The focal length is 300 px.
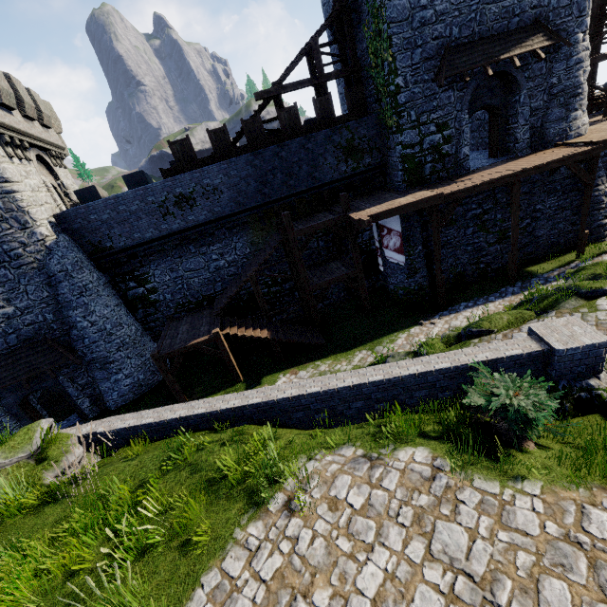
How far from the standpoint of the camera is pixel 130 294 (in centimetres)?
1795

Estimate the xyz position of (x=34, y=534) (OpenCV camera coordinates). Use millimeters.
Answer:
(-4921, 4227, 5555)

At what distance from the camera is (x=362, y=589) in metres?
3.83

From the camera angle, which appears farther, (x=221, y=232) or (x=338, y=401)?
(x=221, y=232)

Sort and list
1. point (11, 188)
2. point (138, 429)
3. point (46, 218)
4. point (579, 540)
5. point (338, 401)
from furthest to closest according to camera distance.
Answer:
point (46, 218), point (11, 188), point (138, 429), point (338, 401), point (579, 540)

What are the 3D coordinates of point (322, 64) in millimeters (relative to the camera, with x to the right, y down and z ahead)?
(1055, -12943, 16469)

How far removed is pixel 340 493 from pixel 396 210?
1203 centimetres

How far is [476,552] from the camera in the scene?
384cm

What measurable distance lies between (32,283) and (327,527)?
17126 mm

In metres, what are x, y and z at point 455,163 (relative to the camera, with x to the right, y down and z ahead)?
(8.13, -7.48, 16.22)

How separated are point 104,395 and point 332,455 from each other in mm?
16230

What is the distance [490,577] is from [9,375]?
65.2 ft

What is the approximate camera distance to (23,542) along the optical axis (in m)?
5.74

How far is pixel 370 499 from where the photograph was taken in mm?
4742

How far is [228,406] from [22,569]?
4186mm

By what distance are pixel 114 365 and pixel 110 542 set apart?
12.9m

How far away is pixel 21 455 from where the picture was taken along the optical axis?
7.16 m

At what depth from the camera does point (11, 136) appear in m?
13.6

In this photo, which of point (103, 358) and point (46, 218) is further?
point (103, 358)

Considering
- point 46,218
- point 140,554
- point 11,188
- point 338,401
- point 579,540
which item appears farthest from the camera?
point 46,218

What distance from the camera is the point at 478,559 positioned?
378 cm

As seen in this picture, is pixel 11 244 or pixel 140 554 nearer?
pixel 140 554

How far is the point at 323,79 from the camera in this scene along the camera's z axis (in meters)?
16.6
